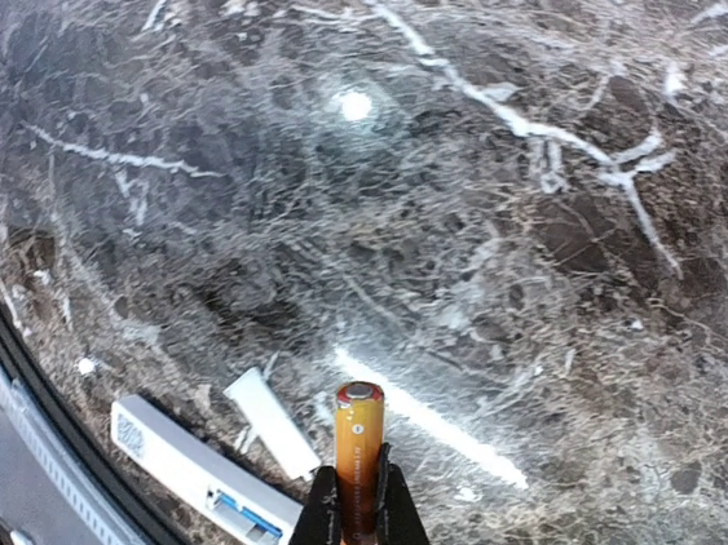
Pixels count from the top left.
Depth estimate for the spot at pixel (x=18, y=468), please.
about 38.1cm
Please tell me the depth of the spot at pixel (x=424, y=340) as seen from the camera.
about 18.8cm
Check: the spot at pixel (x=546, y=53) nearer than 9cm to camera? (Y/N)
N
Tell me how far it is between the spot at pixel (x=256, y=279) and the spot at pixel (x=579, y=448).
about 17.2cm
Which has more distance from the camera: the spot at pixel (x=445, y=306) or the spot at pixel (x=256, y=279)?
the spot at pixel (x=256, y=279)
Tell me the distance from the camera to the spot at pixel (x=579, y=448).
about 16.5cm
